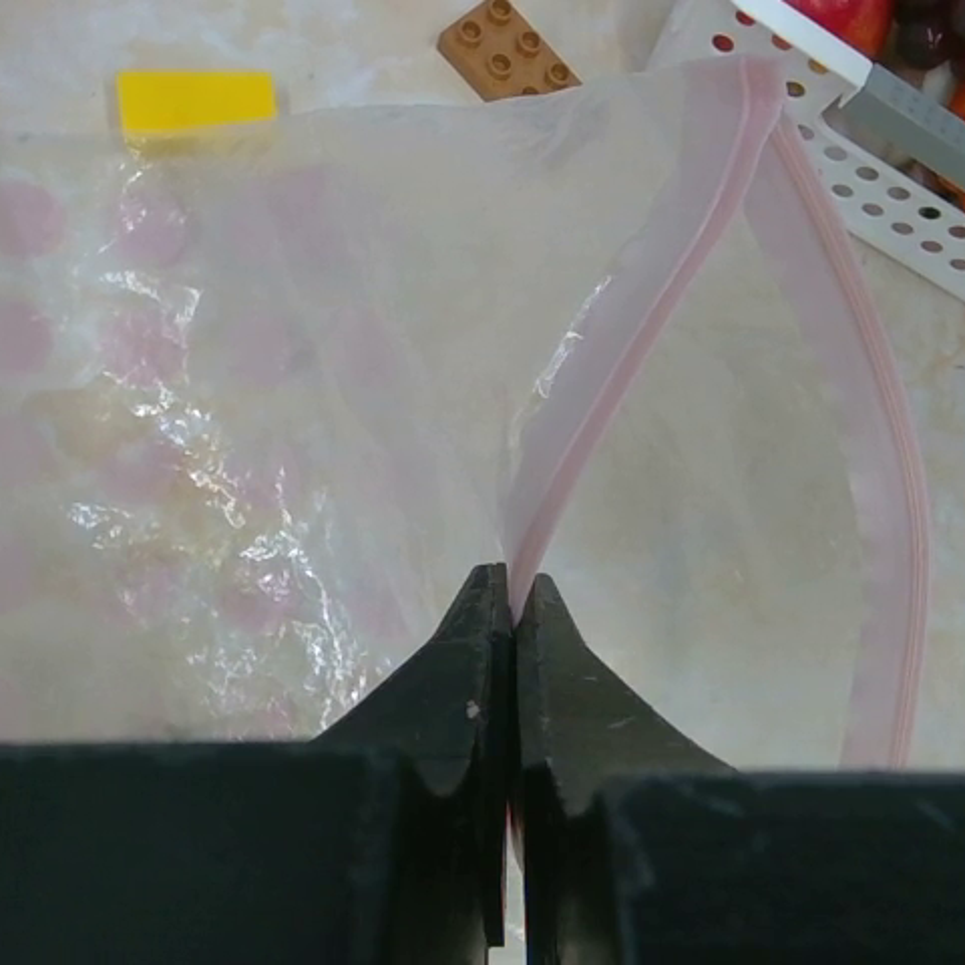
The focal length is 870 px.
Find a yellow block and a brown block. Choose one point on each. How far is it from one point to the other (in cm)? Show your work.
Yellow block: at (173, 101), depth ≈ 28.8 cm
Brown block: at (493, 49), depth ≈ 32.5 cm
Offset across the image ≈ 11.2 cm
Depth offset = 32.5 - 28.8 = 3.7 cm
Distance = √(offset across the image² + depth offset²) = √(11.2² + 3.7²) = 11.8 cm
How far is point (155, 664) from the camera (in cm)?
27.2
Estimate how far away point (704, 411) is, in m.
0.34
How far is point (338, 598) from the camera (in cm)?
29.0
